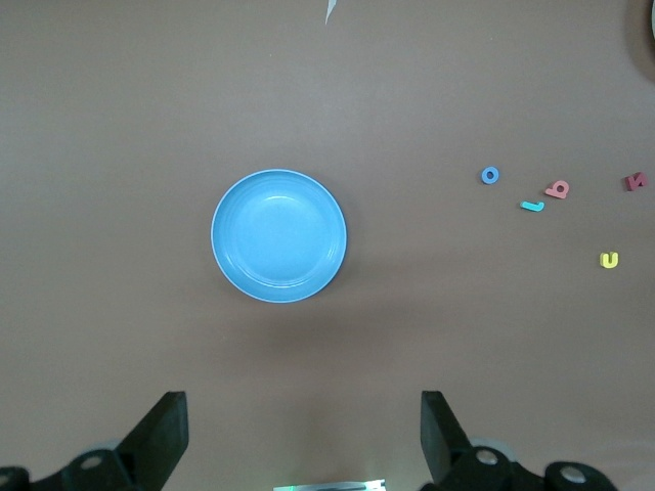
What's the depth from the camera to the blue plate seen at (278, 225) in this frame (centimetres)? Approx. 59.2 centimeters.
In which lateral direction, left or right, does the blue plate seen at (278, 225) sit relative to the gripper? Left.
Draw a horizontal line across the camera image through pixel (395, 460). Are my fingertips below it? No.
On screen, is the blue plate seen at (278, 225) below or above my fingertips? Above.
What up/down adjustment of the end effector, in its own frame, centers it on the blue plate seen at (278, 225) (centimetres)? Up by 6.1 centimeters.
